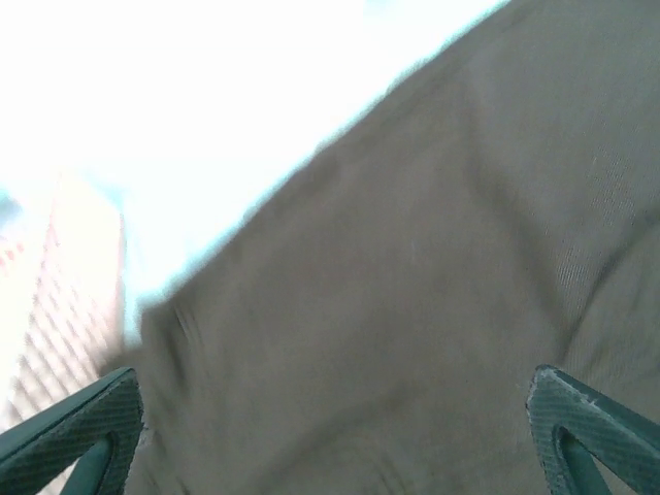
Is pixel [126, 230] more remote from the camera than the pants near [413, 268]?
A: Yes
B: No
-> A
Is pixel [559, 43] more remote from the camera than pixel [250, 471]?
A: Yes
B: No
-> A
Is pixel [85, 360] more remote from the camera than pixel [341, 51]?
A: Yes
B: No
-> B
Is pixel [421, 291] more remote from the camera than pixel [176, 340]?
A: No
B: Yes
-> A
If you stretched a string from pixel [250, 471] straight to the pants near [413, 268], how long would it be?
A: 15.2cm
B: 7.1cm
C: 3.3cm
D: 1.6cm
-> A
